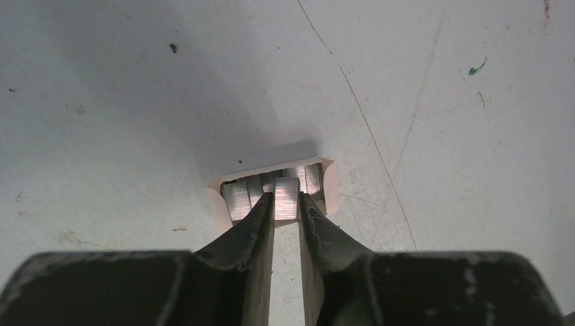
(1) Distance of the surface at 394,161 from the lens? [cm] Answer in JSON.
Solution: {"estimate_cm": 17.2}
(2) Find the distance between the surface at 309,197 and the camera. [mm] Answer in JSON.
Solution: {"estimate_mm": 135}
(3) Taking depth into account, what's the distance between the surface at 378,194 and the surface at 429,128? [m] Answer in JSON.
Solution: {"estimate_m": 0.049}
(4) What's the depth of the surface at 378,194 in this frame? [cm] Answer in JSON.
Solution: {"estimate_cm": 17.8}
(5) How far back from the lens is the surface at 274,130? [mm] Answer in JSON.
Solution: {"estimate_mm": 152}
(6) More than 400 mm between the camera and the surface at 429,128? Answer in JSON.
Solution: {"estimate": false}
